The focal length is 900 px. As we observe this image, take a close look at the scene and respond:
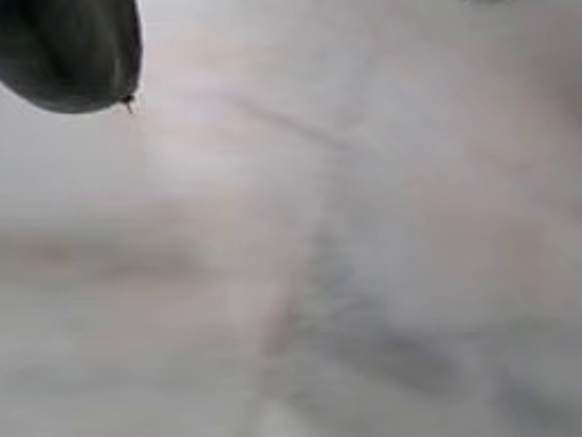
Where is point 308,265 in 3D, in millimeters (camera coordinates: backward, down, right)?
(-611, 31, 12)

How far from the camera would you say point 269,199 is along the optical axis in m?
0.607

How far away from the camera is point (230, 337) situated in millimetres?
620

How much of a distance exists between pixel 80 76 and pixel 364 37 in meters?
0.513

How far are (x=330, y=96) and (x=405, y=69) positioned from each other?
53mm

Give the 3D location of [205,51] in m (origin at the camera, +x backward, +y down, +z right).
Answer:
(-0.596, -0.109, -0.055)

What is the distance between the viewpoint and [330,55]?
592 mm

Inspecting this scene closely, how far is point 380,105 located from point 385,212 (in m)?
0.071

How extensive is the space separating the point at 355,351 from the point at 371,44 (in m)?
0.205

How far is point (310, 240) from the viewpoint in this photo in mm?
609

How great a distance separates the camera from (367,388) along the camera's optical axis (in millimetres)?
621

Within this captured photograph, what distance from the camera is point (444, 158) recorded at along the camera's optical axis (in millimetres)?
598

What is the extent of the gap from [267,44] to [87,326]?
223mm

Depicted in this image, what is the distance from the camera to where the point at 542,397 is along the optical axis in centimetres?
62.0

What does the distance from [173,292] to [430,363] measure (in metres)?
0.179

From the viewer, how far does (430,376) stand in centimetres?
61.8

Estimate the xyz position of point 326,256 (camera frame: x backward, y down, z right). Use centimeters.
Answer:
(-61.0, 2.5, 2.4)

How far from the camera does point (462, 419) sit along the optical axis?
24.51 inches
